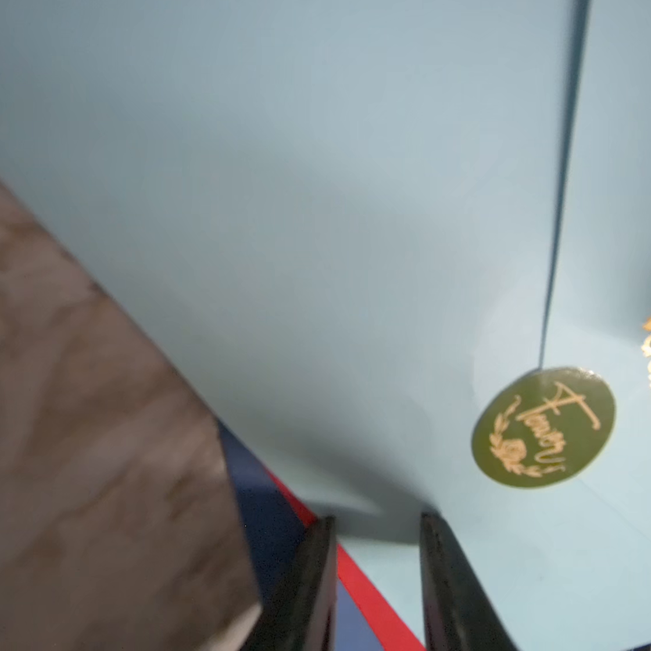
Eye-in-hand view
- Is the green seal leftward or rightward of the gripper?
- Right, no doubt.
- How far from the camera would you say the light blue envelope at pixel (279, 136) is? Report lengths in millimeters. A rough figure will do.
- I'd say 53 millimetres.
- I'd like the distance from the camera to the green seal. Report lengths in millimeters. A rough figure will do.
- Roughly 89 millimetres from the viewpoint.
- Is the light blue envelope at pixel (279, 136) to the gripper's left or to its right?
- Left.
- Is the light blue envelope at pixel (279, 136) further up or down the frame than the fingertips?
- The light blue envelope at pixel (279, 136) is further up in the frame.
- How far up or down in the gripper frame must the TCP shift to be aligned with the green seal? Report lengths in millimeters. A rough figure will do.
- Offset is 26 millimetres up.
